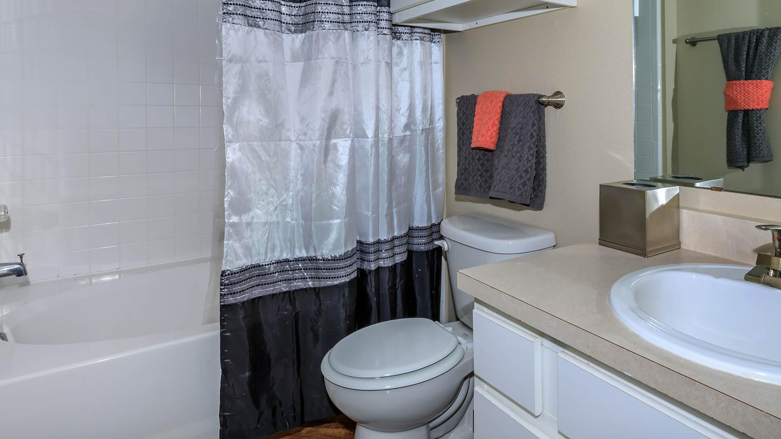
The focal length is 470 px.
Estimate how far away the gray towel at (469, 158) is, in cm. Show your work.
Opposite edges: (476, 95), (474, 197)
Actual size ≈ 38.8 cm
Size in the image = √((476 − 474)² + (197 − 95)²) = 102 px
Distance = focal length × actual size ÷ size in the image = 470 × 38.8 ÷ 102 = 178.8 cm
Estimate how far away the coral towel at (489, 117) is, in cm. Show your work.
Opposite edges: (494, 90), (480, 149)
Actual size ≈ 21.3 cm
Size in the image = √((494 − 480)² + (149 − 90)²) = 61 px
Distance = focal length × actual size ÷ size in the image = 470 × 21.3 ÷ 61 = 164.1 cm
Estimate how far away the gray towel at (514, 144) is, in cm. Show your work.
Opposite edges: (528, 93), (516, 203)
Actual size ≈ 36.9 cm
Size in the image = √((528 − 516)² + (203 − 93)²) = 111 px
Distance = focal length × actual size ÷ size in the image = 470 × 36.9 ÷ 111 = 156.2 cm
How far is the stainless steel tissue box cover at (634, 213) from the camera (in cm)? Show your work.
Opposite edges: (598, 218), (680, 218)
Actual size ≈ 19.8 cm
Size in the image = 680 − 598 = 82 px
Distance = focal length × actual size ÷ size in the image = 470 × 19.8 ÷ 82 = 113.5 cm
